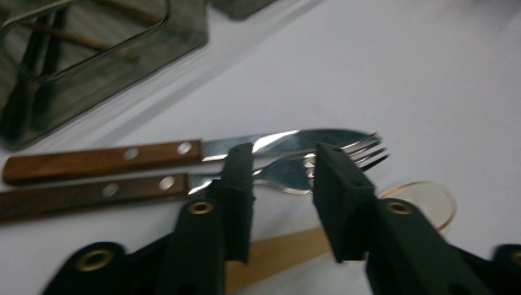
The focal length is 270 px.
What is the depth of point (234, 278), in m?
0.097
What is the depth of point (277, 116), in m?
0.176
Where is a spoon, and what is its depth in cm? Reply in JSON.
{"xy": [424, 197], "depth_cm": 15.0}
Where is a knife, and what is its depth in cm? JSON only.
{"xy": [152, 151], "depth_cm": 14.5}
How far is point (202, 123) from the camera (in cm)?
16.8
